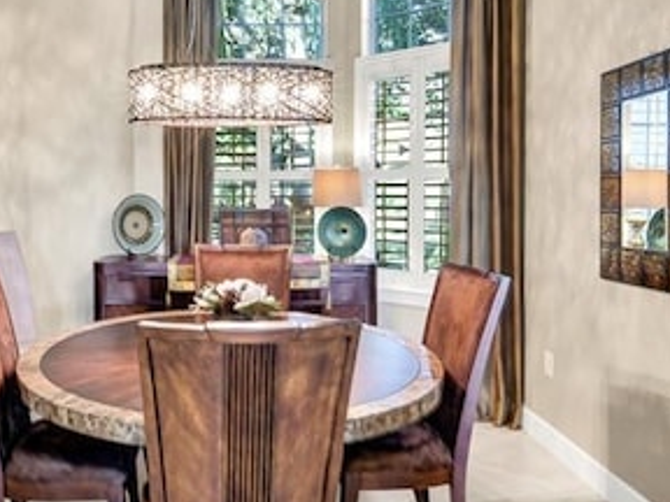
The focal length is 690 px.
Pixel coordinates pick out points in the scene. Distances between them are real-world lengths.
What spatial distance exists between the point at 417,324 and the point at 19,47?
3006 millimetres

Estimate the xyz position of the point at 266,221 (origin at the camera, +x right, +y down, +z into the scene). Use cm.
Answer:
(-47, -20, 448)

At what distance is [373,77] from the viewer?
4.67 m

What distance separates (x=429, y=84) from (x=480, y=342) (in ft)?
8.26

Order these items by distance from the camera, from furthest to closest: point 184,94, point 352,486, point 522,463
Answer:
1. point 522,463
2. point 184,94
3. point 352,486

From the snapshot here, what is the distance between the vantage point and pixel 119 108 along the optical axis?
4363 mm

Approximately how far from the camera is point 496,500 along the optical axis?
3.08m

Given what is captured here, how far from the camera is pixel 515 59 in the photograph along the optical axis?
3.77 m

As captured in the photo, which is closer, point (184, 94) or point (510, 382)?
point (184, 94)

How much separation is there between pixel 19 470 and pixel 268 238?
2.58 m

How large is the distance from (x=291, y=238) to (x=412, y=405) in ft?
8.98

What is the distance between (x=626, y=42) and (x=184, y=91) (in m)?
1.80

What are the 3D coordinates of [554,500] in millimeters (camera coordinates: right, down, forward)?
(890, 1033, 3121)

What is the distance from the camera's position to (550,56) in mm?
3545

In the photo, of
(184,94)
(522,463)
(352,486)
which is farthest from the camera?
(522,463)

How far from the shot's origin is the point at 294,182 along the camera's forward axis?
4797 mm

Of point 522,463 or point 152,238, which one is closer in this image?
point 522,463

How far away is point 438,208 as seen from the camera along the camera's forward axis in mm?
4522

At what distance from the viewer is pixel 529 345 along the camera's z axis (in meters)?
3.89

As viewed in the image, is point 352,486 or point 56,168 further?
point 56,168

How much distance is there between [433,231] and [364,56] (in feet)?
4.16

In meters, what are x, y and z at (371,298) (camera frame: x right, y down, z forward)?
(0.20, 0.28, 4.38)

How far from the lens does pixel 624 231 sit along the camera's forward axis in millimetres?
2956
